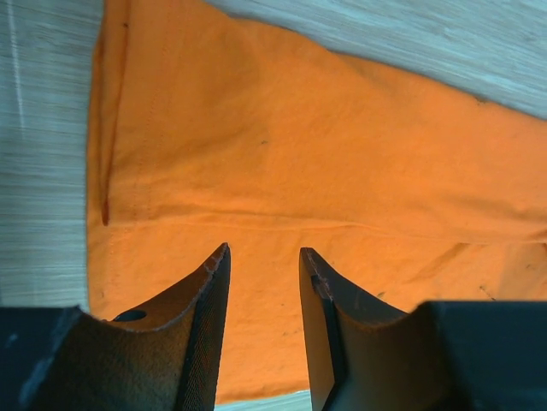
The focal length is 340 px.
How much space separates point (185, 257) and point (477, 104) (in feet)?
0.693

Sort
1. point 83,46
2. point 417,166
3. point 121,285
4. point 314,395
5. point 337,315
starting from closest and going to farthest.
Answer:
point 337,315 < point 314,395 < point 83,46 < point 121,285 < point 417,166

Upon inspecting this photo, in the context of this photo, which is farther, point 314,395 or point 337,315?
point 314,395

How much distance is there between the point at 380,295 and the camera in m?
0.305

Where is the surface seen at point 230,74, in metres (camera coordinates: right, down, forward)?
(-0.020, -0.061, 0.154)

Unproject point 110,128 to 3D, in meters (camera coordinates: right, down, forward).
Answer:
(-0.073, -0.035, 0.148)

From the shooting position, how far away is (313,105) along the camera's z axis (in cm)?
17.7

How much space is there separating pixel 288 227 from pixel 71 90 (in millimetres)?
139

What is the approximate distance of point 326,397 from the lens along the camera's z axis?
78mm

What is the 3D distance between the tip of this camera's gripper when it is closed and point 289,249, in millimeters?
86

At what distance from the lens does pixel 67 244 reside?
7.06 inches

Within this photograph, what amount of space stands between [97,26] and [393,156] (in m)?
0.173

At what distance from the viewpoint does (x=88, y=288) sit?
199 millimetres

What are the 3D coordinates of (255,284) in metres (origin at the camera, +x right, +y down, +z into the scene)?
(-0.014, 0.056, 0.242)

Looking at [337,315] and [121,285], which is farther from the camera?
[121,285]

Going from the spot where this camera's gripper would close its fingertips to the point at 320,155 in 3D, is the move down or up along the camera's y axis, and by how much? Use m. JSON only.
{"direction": "up", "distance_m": 0.049}

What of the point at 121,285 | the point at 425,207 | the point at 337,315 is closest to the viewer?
the point at 337,315

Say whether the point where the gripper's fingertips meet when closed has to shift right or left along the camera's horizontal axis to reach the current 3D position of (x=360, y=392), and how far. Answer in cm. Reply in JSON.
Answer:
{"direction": "right", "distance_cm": 1.9}

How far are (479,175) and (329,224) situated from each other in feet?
0.416

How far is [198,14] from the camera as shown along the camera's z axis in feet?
0.448

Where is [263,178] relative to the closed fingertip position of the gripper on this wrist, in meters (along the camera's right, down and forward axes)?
(-0.003, -0.035, 0.043)

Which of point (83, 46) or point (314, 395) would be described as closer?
point (314, 395)

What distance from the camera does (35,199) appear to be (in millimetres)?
161

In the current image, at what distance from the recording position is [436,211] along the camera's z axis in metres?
0.258

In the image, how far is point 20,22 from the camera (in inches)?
4.85

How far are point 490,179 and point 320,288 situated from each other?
0.768 feet

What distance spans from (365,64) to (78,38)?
0.133 metres
